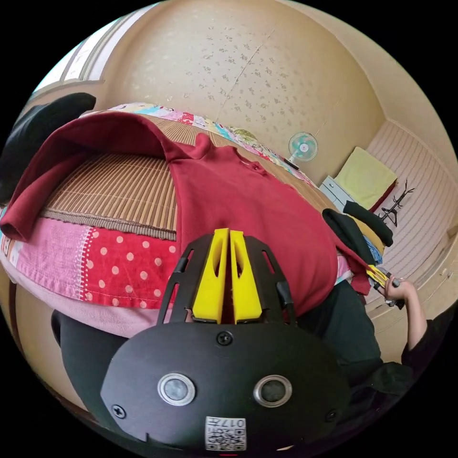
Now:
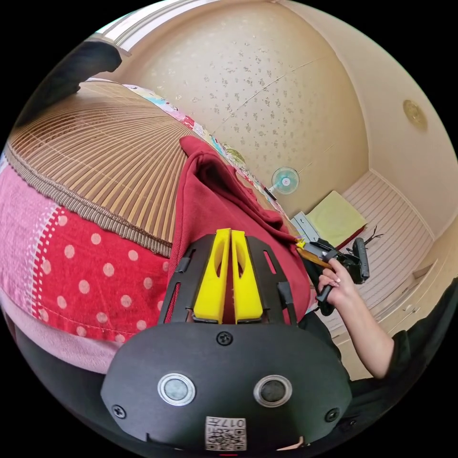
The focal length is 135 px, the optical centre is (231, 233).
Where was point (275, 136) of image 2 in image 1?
[278, 104]
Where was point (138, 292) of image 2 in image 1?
[151, 268]
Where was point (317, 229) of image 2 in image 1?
[348, 191]
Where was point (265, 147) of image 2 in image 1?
[272, 118]
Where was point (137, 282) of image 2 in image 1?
[150, 262]
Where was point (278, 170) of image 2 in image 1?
[293, 137]
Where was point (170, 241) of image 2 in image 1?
[174, 229]
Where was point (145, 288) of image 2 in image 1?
[156, 265]
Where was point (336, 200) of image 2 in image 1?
[362, 156]
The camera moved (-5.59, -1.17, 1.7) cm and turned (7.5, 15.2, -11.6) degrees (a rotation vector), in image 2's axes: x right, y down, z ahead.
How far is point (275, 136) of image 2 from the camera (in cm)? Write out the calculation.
Match in image 1: (278, 104)
Lens distortion: too large to triangulate
Depth by eye ≈ 151.9 cm
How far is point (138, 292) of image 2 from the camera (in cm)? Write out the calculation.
Match in image 1: (151, 268)
Lens distortion: too large to triangulate
Depth by eye ≈ 8.0 cm
